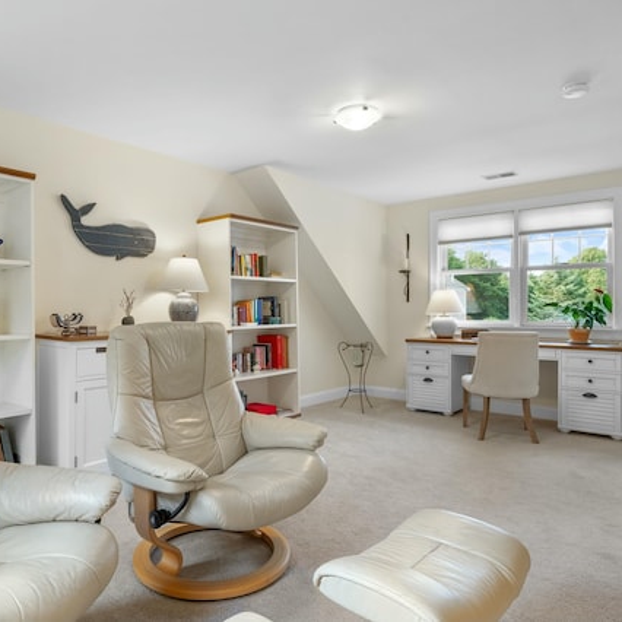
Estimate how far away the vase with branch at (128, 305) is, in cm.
382.8
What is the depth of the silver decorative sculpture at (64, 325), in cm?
327.5
